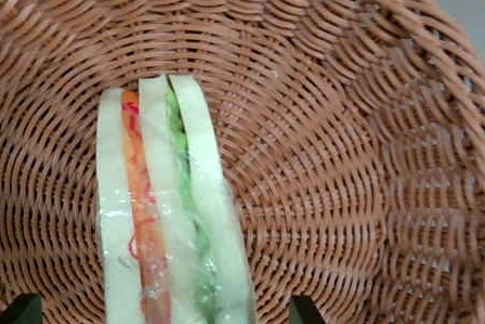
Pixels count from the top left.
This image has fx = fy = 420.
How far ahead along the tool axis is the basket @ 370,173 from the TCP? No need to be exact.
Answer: 6 centimeters.
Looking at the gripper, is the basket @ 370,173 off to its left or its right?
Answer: Right.
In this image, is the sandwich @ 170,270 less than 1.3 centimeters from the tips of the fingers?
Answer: No.
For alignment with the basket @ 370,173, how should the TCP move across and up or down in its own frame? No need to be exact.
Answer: Right 10 centimeters, up 4 centimeters.
